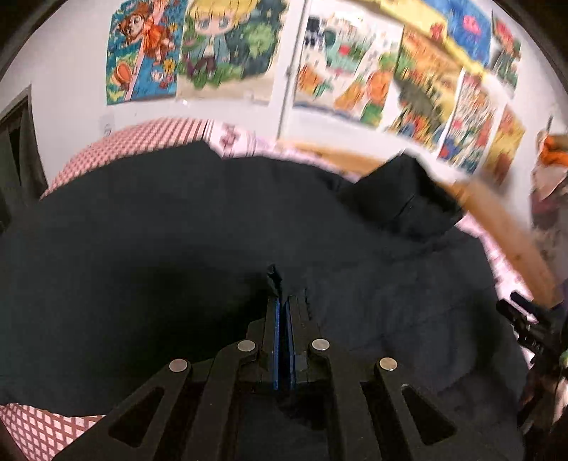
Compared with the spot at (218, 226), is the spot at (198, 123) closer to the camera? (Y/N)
N
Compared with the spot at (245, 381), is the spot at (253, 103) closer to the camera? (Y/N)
N
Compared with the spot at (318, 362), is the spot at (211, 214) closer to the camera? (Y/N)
N
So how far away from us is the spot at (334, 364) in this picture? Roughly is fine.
Around 7 cm
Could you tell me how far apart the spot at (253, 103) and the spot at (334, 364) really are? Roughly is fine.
Around 59 cm
